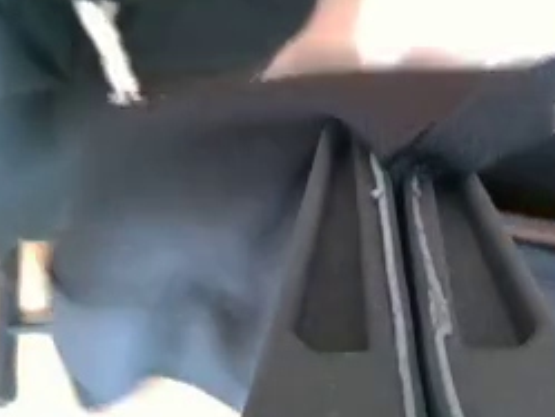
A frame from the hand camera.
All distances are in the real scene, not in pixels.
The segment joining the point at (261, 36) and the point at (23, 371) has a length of 90.9 cm.
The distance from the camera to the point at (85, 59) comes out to 45.9 cm.
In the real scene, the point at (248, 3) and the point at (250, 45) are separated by 4.0 cm, point to point.
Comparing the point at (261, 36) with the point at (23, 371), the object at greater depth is the point at (23, 371).
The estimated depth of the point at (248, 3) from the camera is 58.7 cm.
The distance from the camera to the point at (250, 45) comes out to 61.5 cm.
